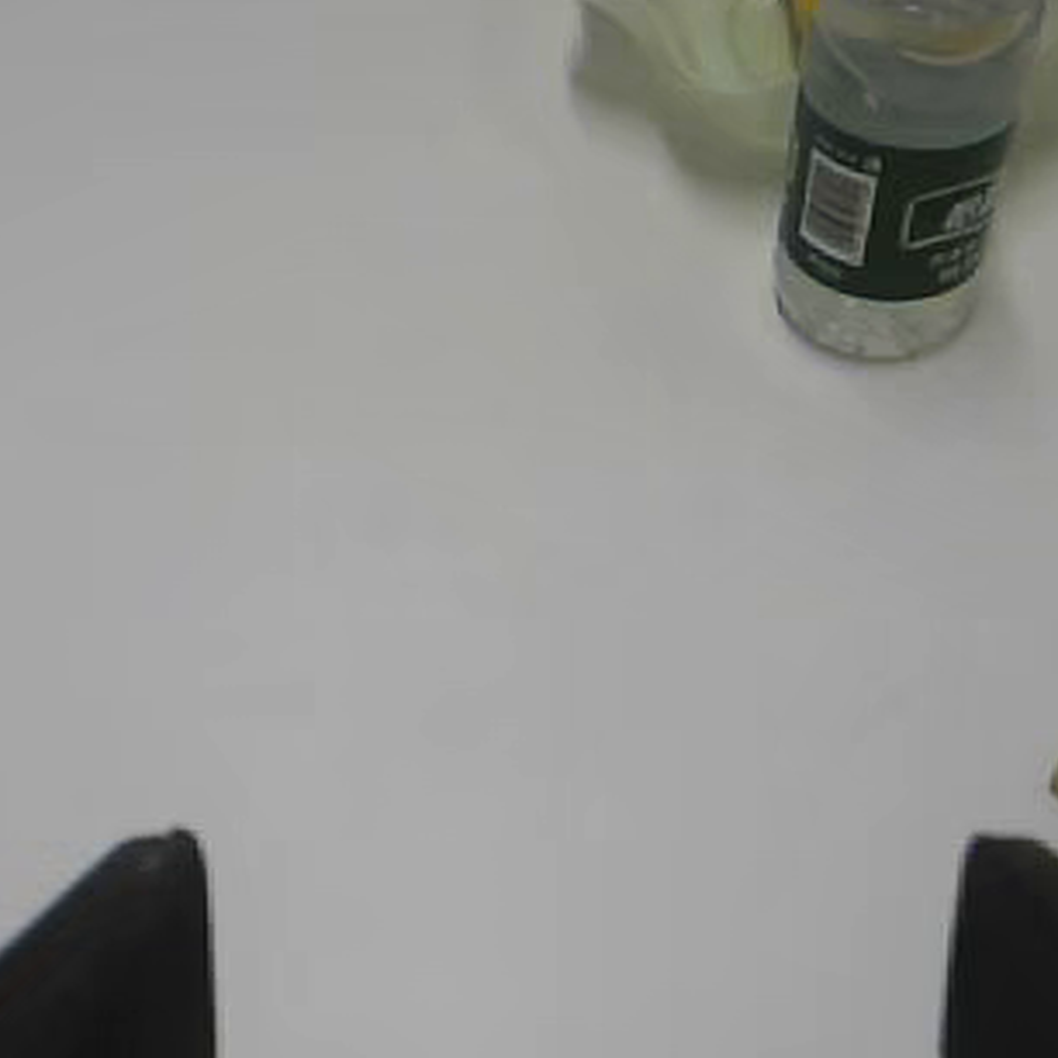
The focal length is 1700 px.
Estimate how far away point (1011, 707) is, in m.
0.407
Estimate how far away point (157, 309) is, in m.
0.507
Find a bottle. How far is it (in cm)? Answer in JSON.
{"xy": [917, 53], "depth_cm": 41.5}
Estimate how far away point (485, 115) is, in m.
0.570
